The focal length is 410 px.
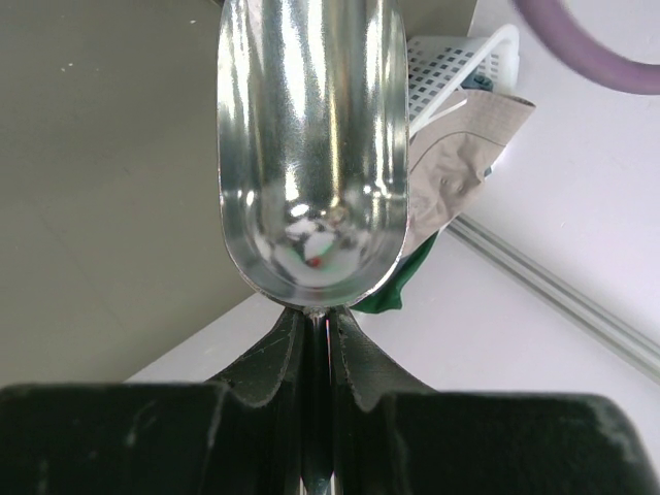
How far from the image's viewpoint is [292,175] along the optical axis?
0.099 metres

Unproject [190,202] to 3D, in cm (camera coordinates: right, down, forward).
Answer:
(-12.9, -4.5, 37.2)

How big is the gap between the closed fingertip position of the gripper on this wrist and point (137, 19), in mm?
227

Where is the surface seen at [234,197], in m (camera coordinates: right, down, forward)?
(-0.024, -0.014, 0.102)

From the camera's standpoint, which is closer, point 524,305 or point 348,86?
point 348,86

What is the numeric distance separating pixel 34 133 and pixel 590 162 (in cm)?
56.6

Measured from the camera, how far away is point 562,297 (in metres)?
0.602

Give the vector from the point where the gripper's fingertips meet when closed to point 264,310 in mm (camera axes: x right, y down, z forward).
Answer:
(-89, 65, 425)

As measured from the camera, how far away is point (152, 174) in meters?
0.326

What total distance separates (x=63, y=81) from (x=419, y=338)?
19.30 inches

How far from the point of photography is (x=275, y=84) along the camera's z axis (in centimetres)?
9.6

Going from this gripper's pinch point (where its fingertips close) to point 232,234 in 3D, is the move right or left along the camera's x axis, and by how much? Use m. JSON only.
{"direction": "left", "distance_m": 0.021}

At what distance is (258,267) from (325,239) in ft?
0.061

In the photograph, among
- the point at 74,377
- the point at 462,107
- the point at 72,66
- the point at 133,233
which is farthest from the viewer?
the point at 462,107

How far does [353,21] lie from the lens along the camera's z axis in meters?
0.091

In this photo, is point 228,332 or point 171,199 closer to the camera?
point 171,199

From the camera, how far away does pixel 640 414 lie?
52.2 cm

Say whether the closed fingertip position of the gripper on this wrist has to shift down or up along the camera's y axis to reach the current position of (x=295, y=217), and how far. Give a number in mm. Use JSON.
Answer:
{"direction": "up", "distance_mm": 29}

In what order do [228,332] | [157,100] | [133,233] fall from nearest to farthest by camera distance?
[157,100]
[133,233]
[228,332]

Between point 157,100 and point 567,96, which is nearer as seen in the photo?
point 157,100

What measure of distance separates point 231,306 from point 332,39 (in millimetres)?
471

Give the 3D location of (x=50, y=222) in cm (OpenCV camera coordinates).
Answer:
(-20.4, -2.1, 29.1)

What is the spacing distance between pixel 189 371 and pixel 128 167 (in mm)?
307

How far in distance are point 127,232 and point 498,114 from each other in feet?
1.327

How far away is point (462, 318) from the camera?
593 mm

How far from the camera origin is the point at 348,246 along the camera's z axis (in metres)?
0.104

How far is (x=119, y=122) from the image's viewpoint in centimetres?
28.2
